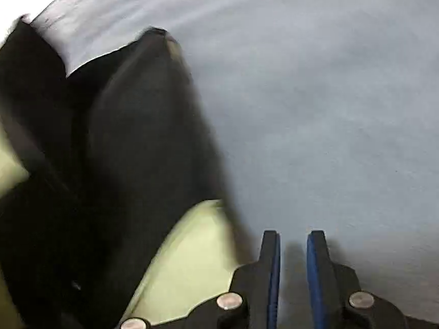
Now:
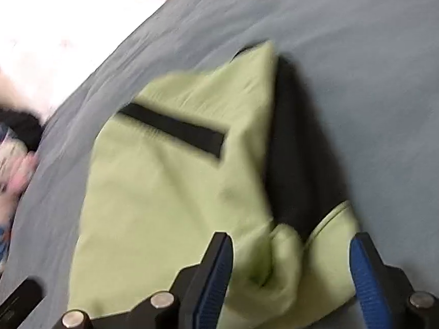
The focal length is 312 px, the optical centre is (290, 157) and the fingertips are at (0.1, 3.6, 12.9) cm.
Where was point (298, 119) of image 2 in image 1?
[177, 102]
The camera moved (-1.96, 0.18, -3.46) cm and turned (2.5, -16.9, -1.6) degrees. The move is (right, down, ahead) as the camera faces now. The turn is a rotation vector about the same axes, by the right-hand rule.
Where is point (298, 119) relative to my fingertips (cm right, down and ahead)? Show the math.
Same point in image 1: (177, 102)
Lens distortion: too large to triangulate
Depth by eye: about 23.0 cm
Right of the camera = (x - centre x) * depth / focal length = (298 - 290) * 23.0 / 312 = 0.6 cm
Down from the camera = (y - centre y) * depth / focal length = (119 - 157) * 23.0 / 312 = -2.8 cm
Offset = (right, down, depth) - fingertips = (0.6, -2.8, 23.0) - (0.1, 3.6, 12.9) = (0.5, -6.4, 10.1) cm
Between the fingers? no
